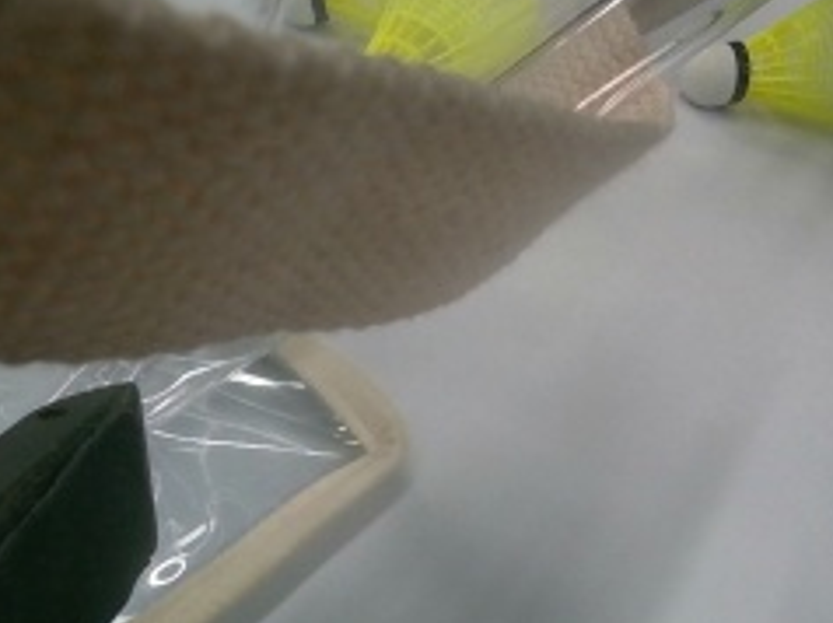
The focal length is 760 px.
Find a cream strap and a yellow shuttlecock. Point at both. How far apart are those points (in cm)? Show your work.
Cream strap: pixel (19, 166), depth ≈ 3.1 cm
Yellow shuttlecock: pixel (813, 68), depth ≈ 32.1 cm
Gap across the image ≈ 21.7 cm
Depth gap = 32.1 − 3.1 = 29.0 cm
Total distance = √(gap across the image² + depth gap²) = √(21.7² + 29.0²) = 36.2 cm
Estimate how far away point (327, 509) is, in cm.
15.2
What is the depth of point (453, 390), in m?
0.19
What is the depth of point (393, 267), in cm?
6.1
